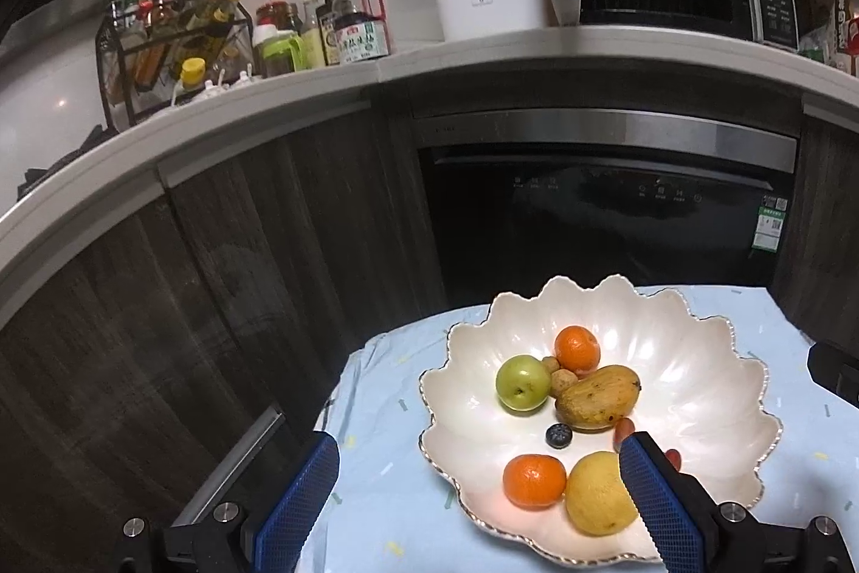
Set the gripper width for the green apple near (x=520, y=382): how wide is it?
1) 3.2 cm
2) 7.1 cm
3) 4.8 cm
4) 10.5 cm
3
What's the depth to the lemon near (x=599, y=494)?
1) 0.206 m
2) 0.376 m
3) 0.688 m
1
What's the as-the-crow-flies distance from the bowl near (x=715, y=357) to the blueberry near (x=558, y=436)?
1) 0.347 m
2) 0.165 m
2
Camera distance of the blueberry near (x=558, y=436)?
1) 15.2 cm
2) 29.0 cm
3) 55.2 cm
2
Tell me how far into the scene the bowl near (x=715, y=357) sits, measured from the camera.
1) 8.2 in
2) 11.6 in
2
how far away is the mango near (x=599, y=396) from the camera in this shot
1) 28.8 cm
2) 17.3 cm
1
